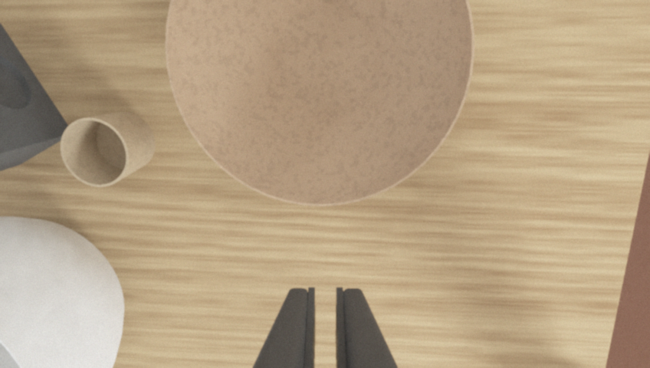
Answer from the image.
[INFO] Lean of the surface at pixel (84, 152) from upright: 2°
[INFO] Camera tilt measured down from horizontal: 73°
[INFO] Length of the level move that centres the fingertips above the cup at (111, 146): 19.0 cm
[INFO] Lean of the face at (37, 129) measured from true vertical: 0°
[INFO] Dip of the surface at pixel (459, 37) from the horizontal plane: 61°
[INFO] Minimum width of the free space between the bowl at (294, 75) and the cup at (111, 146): 6.3 cm
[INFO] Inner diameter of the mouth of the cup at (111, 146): 4.9 cm
